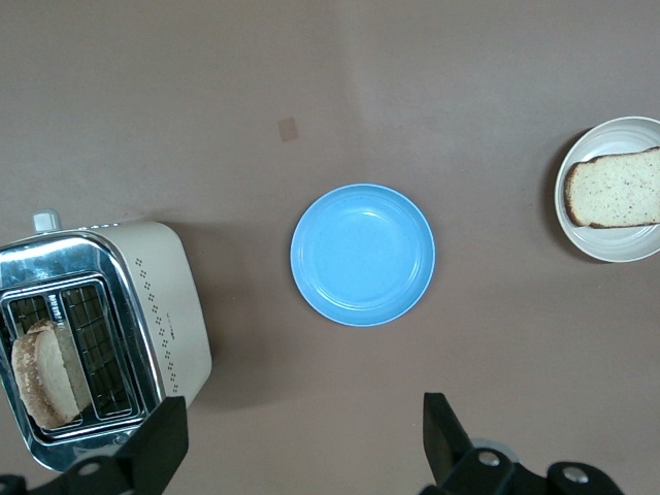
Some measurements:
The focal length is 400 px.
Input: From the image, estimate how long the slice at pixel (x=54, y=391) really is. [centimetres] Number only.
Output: 9.9
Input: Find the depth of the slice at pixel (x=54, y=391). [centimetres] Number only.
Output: 37.0
